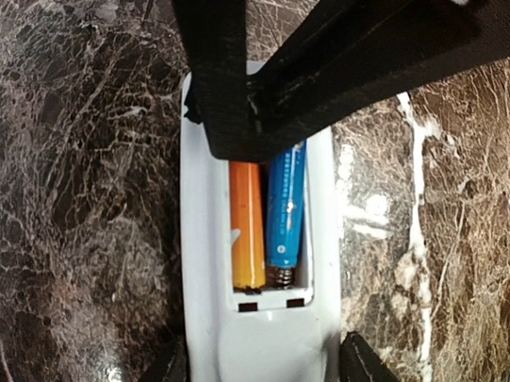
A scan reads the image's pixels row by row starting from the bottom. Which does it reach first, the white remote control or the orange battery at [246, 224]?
the white remote control
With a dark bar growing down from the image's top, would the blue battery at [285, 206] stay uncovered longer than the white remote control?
no
